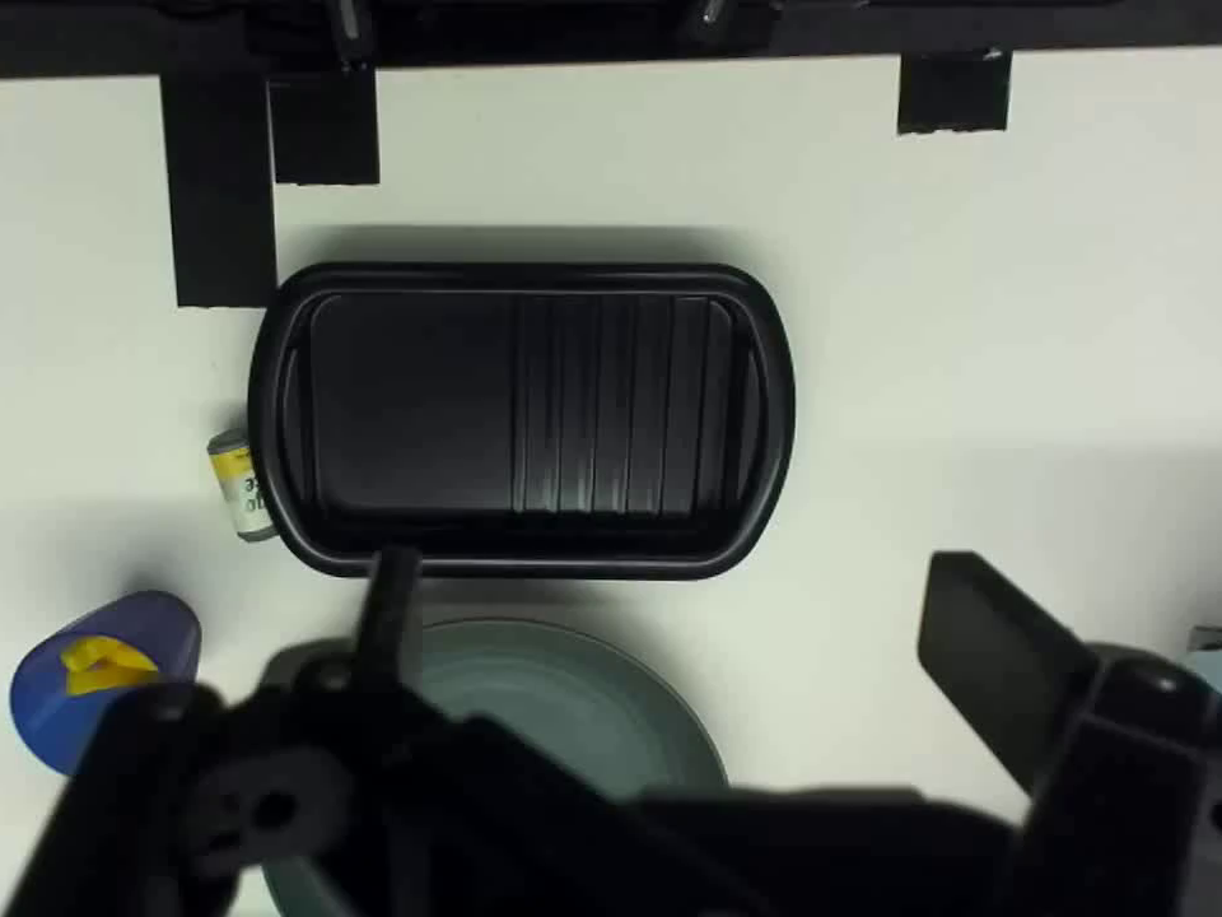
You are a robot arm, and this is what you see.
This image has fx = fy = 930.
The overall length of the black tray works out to 256 millimeters.
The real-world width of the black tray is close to 150 millimeters.
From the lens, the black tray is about 467 millimeters away.
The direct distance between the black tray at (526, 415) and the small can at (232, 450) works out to 144 millimeters.
